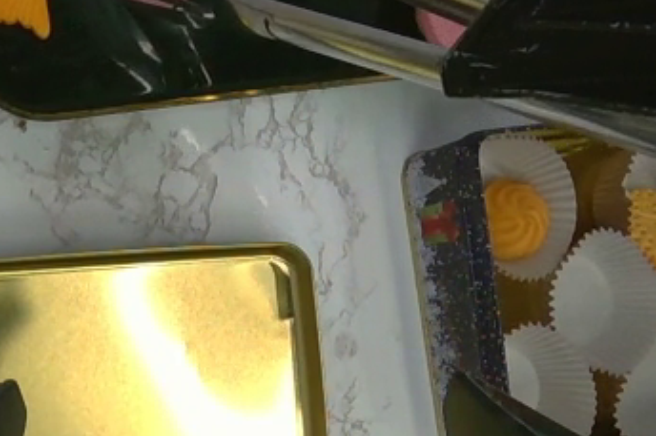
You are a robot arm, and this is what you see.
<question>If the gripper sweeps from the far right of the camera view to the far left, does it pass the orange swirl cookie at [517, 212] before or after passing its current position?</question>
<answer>before</answer>
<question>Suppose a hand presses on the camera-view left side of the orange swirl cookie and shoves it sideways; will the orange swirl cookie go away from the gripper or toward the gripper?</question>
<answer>away from the gripper</answer>
